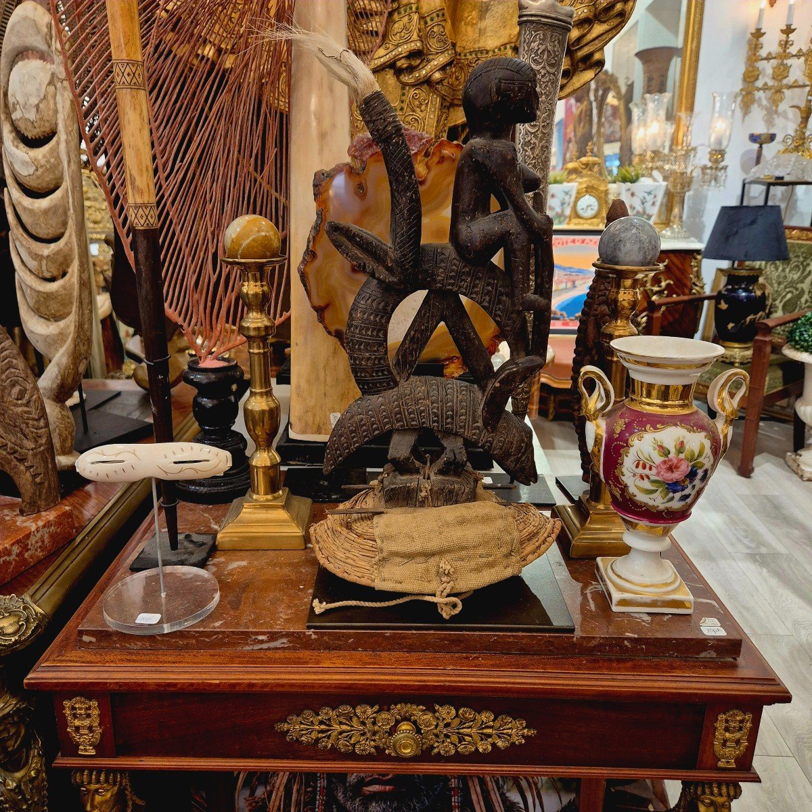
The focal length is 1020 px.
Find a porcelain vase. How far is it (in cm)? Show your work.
Location: (656, 459)
Endpoints: (639, 610), (670, 337)
Apparent size = √((670 − 639)² + (610 − 337)²) = 275 px
Real size ≈ 27.0 cm
Distance from the camera = focal length × real size ÷ apparent size = 1020 × 27.0 ÷ 275 = 100.1 cm
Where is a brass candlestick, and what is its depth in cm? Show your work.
Location: (263, 425)
Endpoints: (256, 259), (268, 549)
Apparent size = √((268 − 256)² + (549 − 259)²) = 290 px
Real size ≈ 32.5 cm
Distance from the camera = focal length × real size ÷ apparent size = 1020 × 32.5 ÷ 290 = 114.3 cm
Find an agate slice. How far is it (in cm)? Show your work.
Location: (372, 214)
Endpoints: (362, 137), (423, 361)
Apparent size = √((423 − 362)² + (361 − 137)²) = 232 px
Real size ≈ 28.3 cm
Distance from the camera = focal length × real size ÷ apparent size = 1020 × 28.3 ÷ 232 = 124.4 cm
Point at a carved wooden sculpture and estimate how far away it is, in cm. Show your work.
Location: (444, 289)
Endpoints: (431, 503), (480, 65)
Apparent size = √((480 − 431)² + (503 − 65)²) = 441 px
Real size ≈ 45.4 cm
Distance from the camera = focal length × real size ÷ apparent size = 1020 × 45.4 ÷ 441 = 105.0 cm
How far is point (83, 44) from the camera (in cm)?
114.2
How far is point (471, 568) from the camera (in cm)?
102.8
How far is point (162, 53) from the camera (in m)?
1.211
